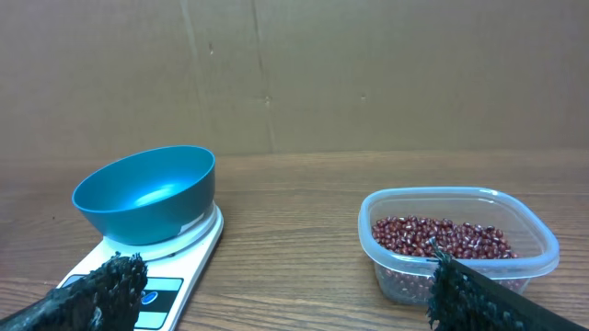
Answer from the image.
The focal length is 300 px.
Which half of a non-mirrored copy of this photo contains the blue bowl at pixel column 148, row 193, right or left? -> Left
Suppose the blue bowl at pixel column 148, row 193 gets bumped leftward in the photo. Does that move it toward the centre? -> No
